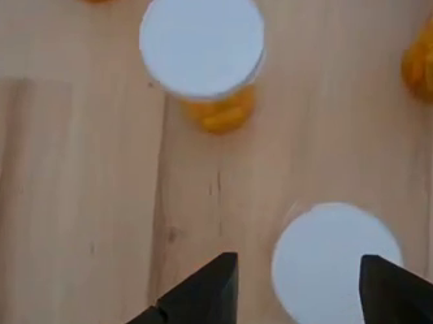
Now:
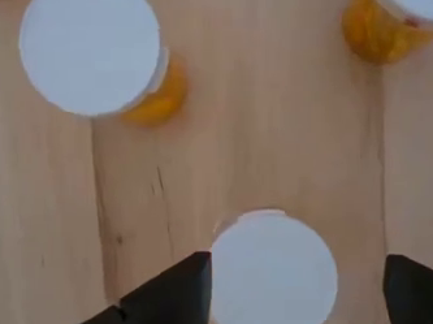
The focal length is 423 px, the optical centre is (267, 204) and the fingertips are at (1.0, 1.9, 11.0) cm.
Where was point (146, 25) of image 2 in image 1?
[253, 27]
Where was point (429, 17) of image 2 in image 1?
out of view
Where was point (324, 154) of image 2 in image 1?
[374, 177]
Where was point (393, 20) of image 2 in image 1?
out of view
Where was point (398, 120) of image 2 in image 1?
out of view
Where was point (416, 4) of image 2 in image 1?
out of view
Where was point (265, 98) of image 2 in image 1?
[325, 121]
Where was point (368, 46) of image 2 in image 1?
[425, 84]
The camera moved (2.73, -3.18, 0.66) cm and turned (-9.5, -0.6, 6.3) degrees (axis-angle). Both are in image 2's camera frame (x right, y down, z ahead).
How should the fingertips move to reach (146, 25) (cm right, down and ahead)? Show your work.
Match in image 1: (253, 27)
Lens distortion: small
With the camera's turn undone = (253, 27) rotated by (9.5, 0.6, -6.3) degrees = (231, -59)
Disparity in x = 231 - 146 = 85 px
Pixels from centre = 231 - 267 = -36 px
Depth = (focal length * move right - pixels from centre * move ahead) / disparity = (423 * 2.73 - (-36) * 0.66) / 85 = (1154.79 - (-23.76)) / 85 = 1178.55 / 85 = 13.9 cm
Right of the camera = (x - centre x) * depth / focal length = (146 - 267) * 13.9 / 423 = -4.0 cm
Down from the camera = (y - centre y) * depth / focal length = (25 - 204) * 13.9 / 423 = -5.9 cm
Offset = (right, down, depth) - fingertips = (-4.0, -5.9, 13.9) - (1.0, 1.9, 11.0) = (-5.0, -7.8, 2.9) cm
Would closing now pinch that exact spot? no
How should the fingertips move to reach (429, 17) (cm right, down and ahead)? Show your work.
Match in image 1: out of view, so can't triangulate
Depth: about 14.0 cm
Right of the camera = (x - centre x) * depth / focal length = (429 - 267) * 14.0 / 423 = 5.4 cm
Down from the camera = (y - centre y) * depth / focal length = (17 - 204) * 14.0 / 423 = -6.2 cm
Offset = (right, down, depth) - fingertips = (5.4, -6.2, 14.0) - (1.0, 1.9, 11.0) = (4.4, -8.1, 3.0) cm
Would closing now pinch that exact spot? no
